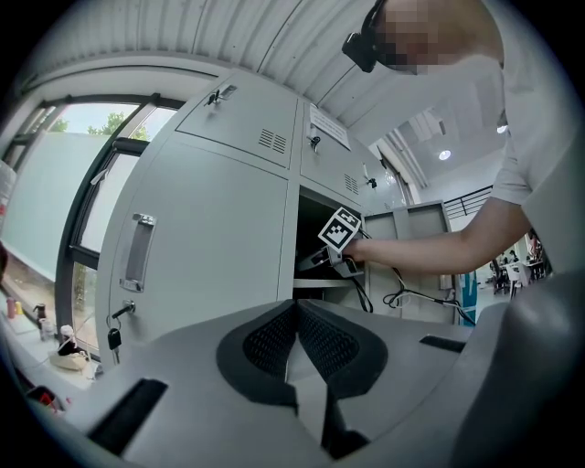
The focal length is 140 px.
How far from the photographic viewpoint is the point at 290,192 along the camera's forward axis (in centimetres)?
28.5

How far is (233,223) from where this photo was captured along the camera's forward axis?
0.209 m

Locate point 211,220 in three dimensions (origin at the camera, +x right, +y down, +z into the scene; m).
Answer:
(-0.125, -0.020, 0.192)

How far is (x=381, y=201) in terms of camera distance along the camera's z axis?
1.803 feet

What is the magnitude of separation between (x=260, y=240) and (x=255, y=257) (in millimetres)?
29

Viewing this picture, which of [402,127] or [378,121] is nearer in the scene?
[378,121]

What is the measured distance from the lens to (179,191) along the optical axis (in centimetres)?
17.2

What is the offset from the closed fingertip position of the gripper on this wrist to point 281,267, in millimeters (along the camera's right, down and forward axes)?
(-28, 5, 126)

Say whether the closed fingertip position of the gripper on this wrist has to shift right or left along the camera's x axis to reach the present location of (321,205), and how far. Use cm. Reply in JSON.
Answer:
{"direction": "right", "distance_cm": 6.8}

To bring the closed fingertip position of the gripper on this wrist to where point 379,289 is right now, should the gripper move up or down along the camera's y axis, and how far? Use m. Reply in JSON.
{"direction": "down", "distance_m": 0.103}

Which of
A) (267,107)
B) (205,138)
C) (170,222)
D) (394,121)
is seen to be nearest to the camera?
(170,222)

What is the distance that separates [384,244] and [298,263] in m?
0.227

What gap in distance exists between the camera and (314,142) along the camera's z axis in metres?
0.355

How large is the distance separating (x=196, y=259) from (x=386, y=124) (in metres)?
2.032

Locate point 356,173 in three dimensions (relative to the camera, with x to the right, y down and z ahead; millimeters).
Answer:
(239, -232, 477)

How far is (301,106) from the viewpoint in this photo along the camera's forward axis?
1.351ft

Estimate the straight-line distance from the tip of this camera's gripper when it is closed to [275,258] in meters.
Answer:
0.130

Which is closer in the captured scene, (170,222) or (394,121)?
(170,222)

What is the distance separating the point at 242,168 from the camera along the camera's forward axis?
0.782 feet

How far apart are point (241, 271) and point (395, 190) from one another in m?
0.975

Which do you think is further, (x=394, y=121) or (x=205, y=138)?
(x=394, y=121)

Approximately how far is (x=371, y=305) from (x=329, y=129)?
640 mm

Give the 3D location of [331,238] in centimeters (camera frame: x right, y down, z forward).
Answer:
(8.6, 1.0, 30.8)

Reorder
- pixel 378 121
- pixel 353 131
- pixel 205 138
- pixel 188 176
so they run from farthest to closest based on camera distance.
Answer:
pixel 353 131 → pixel 378 121 → pixel 205 138 → pixel 188 176

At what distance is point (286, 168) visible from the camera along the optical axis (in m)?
0.296

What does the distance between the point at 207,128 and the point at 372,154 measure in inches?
32.51

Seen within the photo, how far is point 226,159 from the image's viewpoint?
0.224 meters
